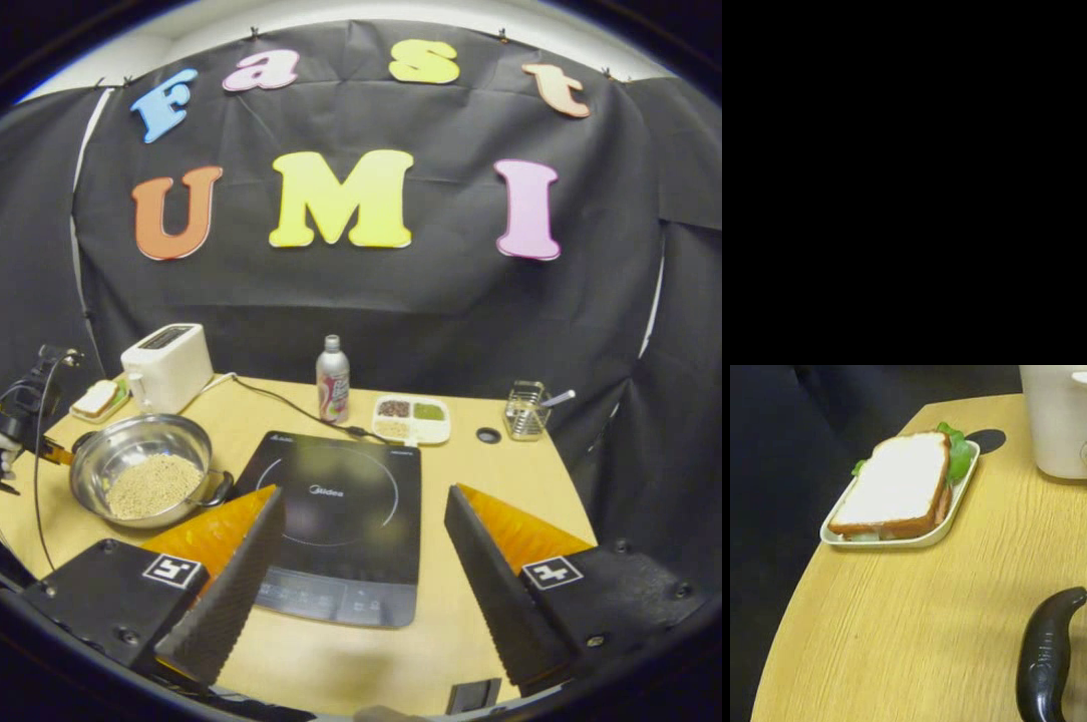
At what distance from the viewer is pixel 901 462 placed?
0.321 m

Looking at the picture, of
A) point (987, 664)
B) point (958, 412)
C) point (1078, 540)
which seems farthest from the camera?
point (958, 412)

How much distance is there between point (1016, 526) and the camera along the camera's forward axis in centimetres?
26.5

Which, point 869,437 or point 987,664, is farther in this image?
point 869,437

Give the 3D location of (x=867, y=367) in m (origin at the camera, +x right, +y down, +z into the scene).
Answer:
(-0.105, -0.326, 0.525)

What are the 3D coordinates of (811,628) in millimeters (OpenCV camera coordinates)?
(-87, 74, 284)

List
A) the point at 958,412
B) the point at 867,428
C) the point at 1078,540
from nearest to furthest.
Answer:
the point at 1078,540
the point at 958,412
the point at 867,428

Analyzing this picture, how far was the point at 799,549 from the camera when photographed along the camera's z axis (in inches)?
21.26

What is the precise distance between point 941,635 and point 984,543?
88mm

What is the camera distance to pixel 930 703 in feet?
0.647

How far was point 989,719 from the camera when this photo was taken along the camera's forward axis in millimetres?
174

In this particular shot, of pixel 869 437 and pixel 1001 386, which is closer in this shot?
pixel 1001 386

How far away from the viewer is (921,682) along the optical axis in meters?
0.210

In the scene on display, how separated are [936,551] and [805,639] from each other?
13.8 centimetres

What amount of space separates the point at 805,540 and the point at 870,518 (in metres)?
0.299

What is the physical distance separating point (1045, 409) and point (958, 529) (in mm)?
128

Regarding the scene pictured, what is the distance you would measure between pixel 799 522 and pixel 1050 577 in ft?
1.422

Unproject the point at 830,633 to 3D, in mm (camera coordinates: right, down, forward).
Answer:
(-67, 76, 271)

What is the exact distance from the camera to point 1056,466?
0.265m

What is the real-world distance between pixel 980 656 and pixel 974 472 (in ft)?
0.683

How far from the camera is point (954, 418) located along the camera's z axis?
0.451 metres

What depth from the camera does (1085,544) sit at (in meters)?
0.227

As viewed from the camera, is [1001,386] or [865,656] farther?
[1001,386]
